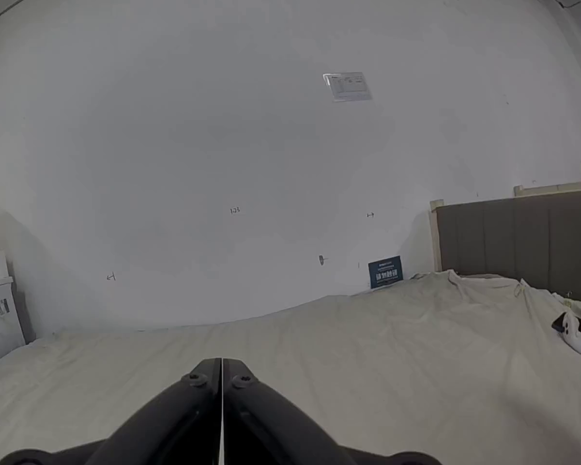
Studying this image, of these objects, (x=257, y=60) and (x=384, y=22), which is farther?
(x=384, y=22)

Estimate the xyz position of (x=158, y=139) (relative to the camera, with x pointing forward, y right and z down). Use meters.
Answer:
(1.109, -0.586, -0.439)

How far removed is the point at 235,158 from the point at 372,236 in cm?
71.3

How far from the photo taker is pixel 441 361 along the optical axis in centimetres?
52.5

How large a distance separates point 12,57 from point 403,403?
8.552 ft

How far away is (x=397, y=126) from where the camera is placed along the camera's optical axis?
4.206 feet

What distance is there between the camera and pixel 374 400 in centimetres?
45.7

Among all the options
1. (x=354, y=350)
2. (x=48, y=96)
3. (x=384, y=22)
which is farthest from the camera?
(x=384, y=22)

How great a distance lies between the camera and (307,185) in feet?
3.973

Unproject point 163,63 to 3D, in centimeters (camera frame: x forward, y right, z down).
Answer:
(110.7, -58.6, -86.7)

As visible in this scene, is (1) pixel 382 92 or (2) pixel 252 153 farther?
(1) pixel 382 92

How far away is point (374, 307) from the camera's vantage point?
37.58 inches

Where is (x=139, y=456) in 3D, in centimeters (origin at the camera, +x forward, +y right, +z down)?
(4.2, -3.1, 5.2)

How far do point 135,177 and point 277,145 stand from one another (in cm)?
66.4

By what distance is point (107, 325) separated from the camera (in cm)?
106.0

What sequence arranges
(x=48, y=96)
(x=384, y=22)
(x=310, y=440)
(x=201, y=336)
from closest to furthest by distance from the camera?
(x=310, y=440), (x=201, y=336), (x=48, y=96), (x=384, y=22)

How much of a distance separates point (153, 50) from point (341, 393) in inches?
63.65

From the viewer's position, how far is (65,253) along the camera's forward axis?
102.8 centimetres

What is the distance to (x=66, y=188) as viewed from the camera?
1028 mm

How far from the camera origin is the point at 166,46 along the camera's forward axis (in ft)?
3.636

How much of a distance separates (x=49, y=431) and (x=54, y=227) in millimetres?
1098

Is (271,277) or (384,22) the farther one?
(384,22)

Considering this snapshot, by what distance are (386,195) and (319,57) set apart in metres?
0.750
